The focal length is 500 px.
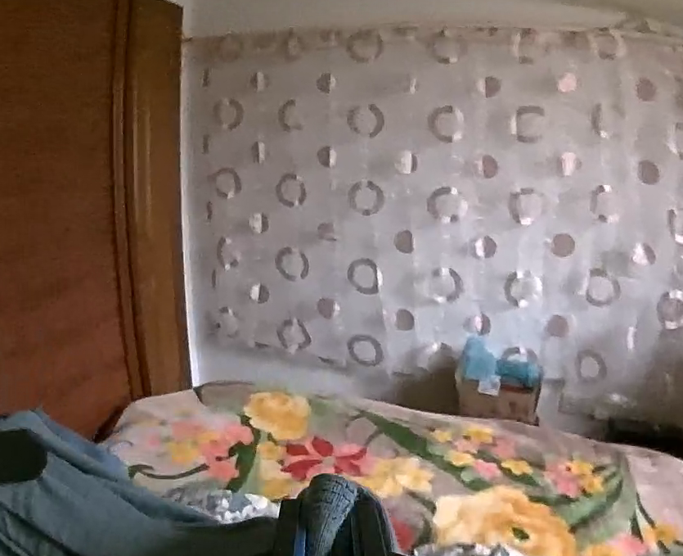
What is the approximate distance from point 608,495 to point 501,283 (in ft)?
3.75

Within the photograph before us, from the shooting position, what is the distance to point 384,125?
2055mm

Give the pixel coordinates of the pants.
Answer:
[102,536]

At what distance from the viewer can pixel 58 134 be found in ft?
3.49

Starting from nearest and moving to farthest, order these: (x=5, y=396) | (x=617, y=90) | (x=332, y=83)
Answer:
1. (x=5, y=396)
2. (x=617, y=90)
3. (x=332, y=83)

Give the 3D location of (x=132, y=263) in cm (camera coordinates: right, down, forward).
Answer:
(-54.2, -5.8, 129.5)

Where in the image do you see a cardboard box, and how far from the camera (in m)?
(499, 385), 1.830 m

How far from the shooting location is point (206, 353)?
252.7cm

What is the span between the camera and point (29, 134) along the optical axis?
987 millimetres

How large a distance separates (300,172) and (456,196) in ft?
2.17

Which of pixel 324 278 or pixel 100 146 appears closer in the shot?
pixel 100 146

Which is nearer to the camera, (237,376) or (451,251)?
(451,251)

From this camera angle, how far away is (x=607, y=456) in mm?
1126

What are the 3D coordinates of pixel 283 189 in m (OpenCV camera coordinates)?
(-0.247, -0.392, 2.245)

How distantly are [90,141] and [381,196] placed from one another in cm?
121.8

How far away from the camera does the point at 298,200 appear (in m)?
2.23

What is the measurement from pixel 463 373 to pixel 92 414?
51.81 inches

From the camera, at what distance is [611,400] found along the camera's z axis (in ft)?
6.12

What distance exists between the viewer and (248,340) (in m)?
2.43
